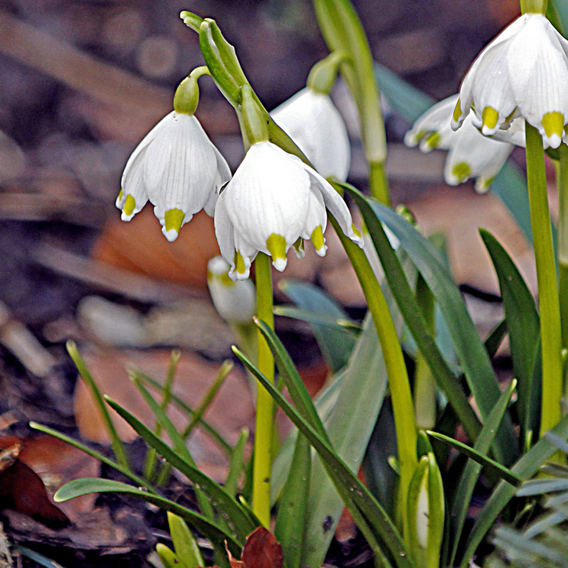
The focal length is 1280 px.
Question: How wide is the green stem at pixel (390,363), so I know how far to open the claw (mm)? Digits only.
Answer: 3

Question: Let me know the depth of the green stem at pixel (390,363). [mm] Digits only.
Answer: 207

